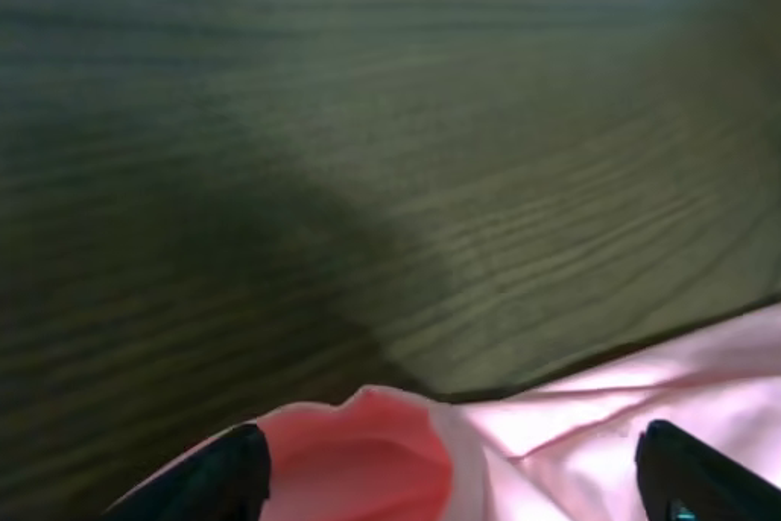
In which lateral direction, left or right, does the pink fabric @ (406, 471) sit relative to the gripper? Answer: Hmm, left.
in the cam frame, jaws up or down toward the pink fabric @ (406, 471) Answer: The gripper should go down.
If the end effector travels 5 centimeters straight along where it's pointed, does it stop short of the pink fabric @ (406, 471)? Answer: No.
